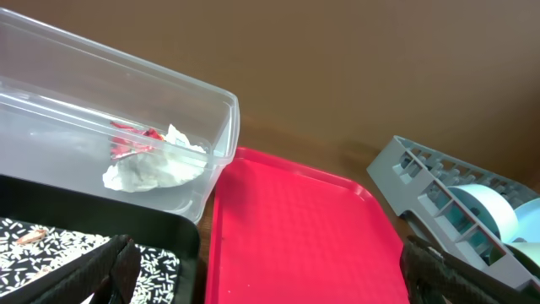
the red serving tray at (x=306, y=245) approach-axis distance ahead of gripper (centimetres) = 19.4
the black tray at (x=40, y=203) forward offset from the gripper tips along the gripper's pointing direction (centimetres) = 12.0
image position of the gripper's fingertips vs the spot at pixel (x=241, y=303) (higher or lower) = higher
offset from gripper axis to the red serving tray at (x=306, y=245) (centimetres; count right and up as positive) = 4.7, -19.0
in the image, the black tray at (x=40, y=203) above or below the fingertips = above
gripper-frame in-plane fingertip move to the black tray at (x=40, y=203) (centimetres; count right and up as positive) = -19.9, -7.1
